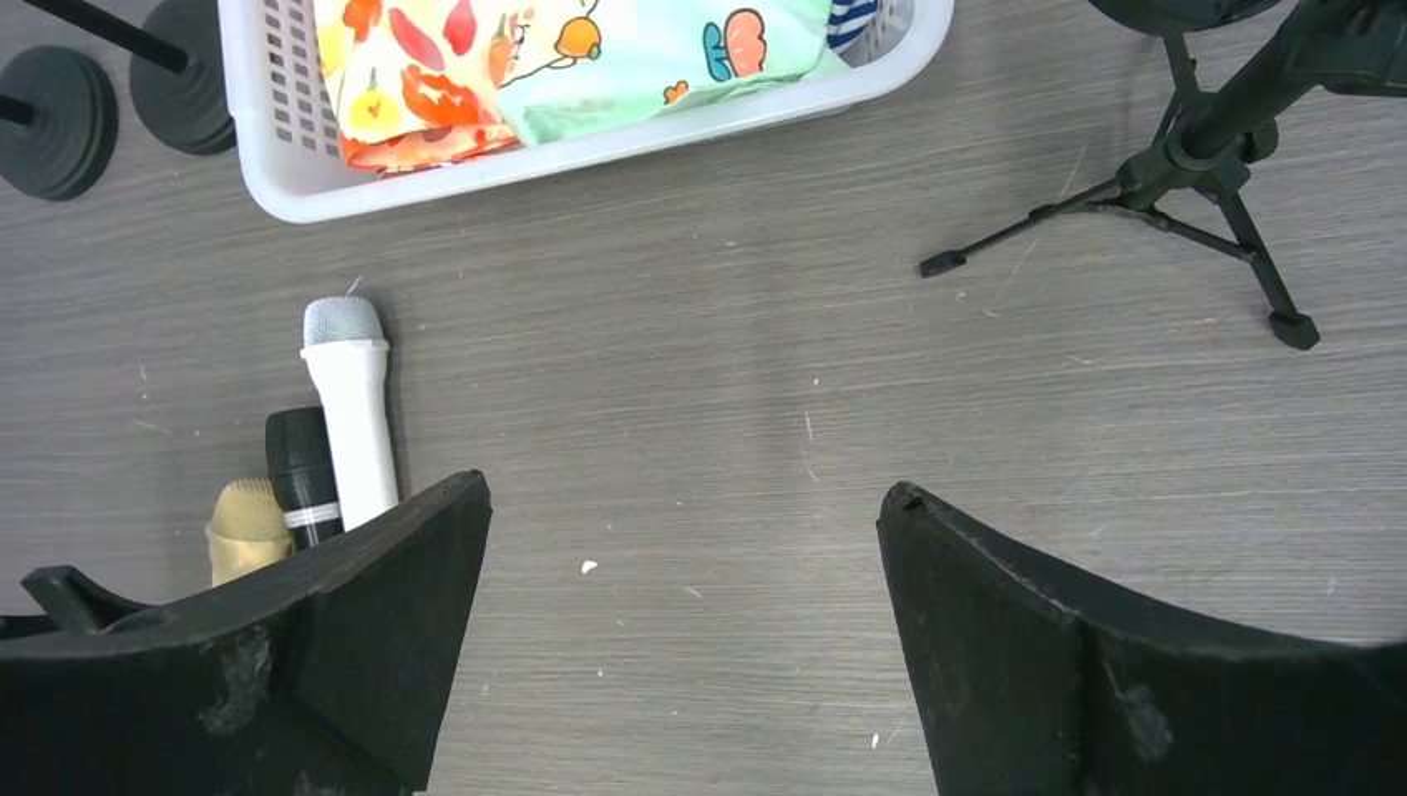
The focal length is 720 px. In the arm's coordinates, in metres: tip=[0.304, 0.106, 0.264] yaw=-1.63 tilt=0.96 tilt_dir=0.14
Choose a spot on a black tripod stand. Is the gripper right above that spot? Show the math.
Black tripod stand: at (1336, 48)
Where the gripper would land: (811, 465)
Offset right in the image ≈ 0.148 m
Offset up in the image ≈ 0.106 m
Image right, in the arm's axes = (cos(yaw), sin(yaw)) = (cos(-1.63), sin(-1.63)) = (-0.059, -0.998)
Image up, in the arm's axes = (-sin(yaw), cos(yaw)) = (0.998, -0.059)
Move = offset right × image right + offset up × image up = 0.148 × (-0.059, -0.998) + 0.106 × (0.998, -0.059) = (0.097, -0.154) m
Target = tip + move = (0.304, 0.106) + (0.097, -0.154) = (0.401, -0.048) m
Length of the move = √(0.097² + (-0.154)²) = 0.182 m
Lined up (within 0.02 m)? 0.182 ≥ 0.02, so no
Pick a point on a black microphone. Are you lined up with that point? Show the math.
Black microphone: at (296, 430)
Where the gripper would land: (811, 465)
Offset right in the image ≈ -0.307 m
Offset up in the image ≈ 0.021 m
Image right, in the arm's axes = (cos(yaw), sin(yaw)) = (cos(-1.63), sin(-1.63)) = (-0.059, -0.998)
Image up, in the arm's axes = (-sin(yaw), cos(yaw)) = (0.998, -0.059)
Move = offset right × image right + offset up × image up = -0.307 × (-0.059, -0.998) + 0.021 × (0.998, -0.059) = (0.039, 0.305) m
Target = tip + move = (0.304, 0.106) + (0.039, 0.305) = (0.343, 0.411) m
Length of the move = √(0.039² + 0.305²) = 0.307 m
Lined up (within 0.02 m)? 0.307 ≥ 0.02, so no
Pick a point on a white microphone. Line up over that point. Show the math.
White microphone: at (344, 344)
Where the gripper would land: (811, 465)
Offset right in the image ≈ -0.265 m
Offset up in the image ≈ 0.070 m
Image right, in the arm's axes = (cos(yaw), sin(yaw)) = (cos(-1.63), sin(-1.63)) = (-0.059, -0.998)
Image up, in the arm's axes = (-sin(yaw), cos(yaw)) = (0.998, -0.059)
Move = offset right × image right + offset up × image up = -0.265 × (-0.059, -0.998) + 0.070 × (0.998, -0.059) = (0.085, 0.260) m
Target = tip + move = (0.304, 0.106) + (0.085, 0.260) = (0.389, 0.366) m
Length of the move = √(0.085² + 0.260²) = 0.274 m
Lined up already (within 0.02 m)? 0.274 ≥ 0.02, so no
